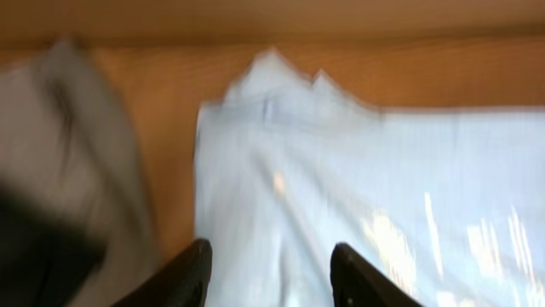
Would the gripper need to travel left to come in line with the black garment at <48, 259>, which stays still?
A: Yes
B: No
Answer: A
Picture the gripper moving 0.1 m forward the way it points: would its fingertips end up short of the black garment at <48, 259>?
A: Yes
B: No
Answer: B
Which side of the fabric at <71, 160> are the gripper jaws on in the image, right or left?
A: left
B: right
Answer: B
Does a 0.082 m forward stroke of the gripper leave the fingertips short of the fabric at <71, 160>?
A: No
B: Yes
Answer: B
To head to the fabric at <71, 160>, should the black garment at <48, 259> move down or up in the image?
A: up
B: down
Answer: A
